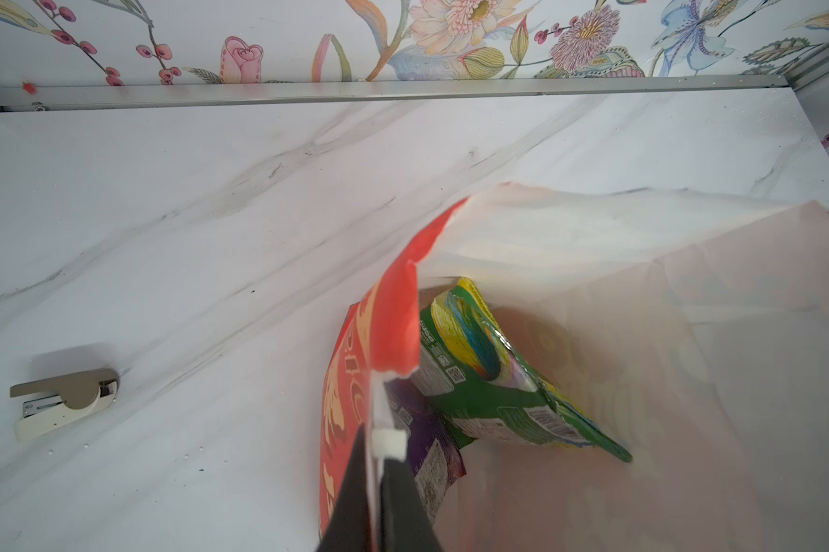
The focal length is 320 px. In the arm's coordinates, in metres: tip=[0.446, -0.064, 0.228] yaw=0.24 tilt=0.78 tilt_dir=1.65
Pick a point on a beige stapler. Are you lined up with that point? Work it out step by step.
Beige stapler: pixel (63, 404)
Where the gripper would land if it went straight down: (343, 392)
Error right in the picture ≈ -0.216 m
Error up in the picture ≈ -0.003 m
Picture right, in the arm's axes = (cos(yaw), sin(yaw)) = (cos(0.24), sin(0.24)) = (0.971, 0.238)
Picture up, in the arm's axes = (-sin(yaw), cos(yaw)) = (-0.238, 0.971)
Move = error right × picture right + error up × picture up = -0.216 × (0.971, 0.238) + (-0.003) × (-0.238, 0.971) = (-0.209, -0.054) m
Target = tip + move = (0.446, -0.064) + (-0.209, -0.054) = (0.237, -0.118) m
Distance to move = √((-0.209)² + (-0.054)²) = 0.216 m
Lined up (within 0.02 m)? 0.216 ≥ 0.02, so no
